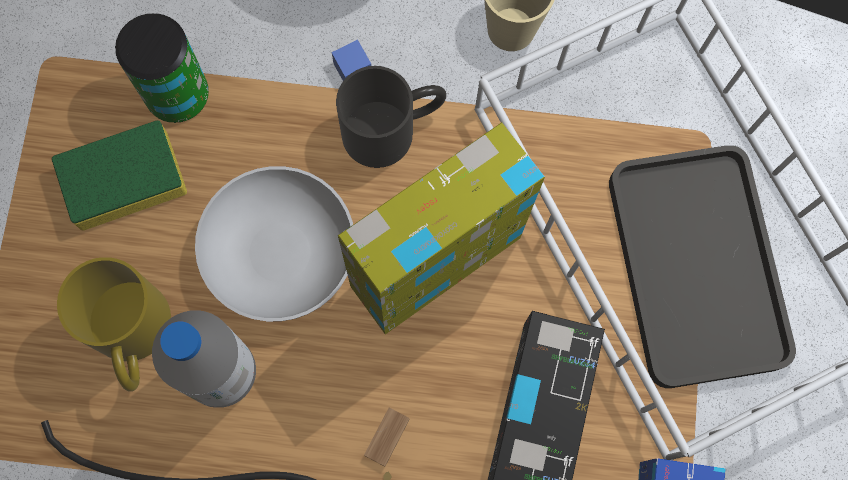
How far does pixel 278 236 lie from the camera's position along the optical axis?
1.09 metres

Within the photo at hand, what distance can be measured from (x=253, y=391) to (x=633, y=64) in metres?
0.51

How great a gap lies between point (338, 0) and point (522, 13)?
19.3cm

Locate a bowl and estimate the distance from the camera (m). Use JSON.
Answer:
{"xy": [273, 243], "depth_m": 1.089}

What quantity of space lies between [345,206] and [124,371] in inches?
10.02

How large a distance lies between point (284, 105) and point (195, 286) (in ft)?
0.68

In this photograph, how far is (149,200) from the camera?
108.0 cm

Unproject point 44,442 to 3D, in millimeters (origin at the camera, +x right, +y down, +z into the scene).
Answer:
(-359, 192, 1043)

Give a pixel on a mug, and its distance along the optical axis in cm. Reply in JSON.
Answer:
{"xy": [111, 312], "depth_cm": 107.0}

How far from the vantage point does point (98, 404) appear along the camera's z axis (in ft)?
3.45

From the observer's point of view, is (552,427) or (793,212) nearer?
(552,427)

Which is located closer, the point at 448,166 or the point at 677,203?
the point at 448,166

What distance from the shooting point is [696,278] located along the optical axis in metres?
1.09

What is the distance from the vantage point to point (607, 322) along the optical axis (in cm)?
107.9

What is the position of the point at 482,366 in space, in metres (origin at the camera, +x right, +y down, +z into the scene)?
(0.057, 0.122, 1.066)

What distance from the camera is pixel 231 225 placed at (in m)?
1.08

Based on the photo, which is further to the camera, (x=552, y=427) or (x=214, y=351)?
(x=552, y=427)

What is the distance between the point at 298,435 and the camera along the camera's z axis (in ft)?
3.44

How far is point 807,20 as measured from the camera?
1.16 metres
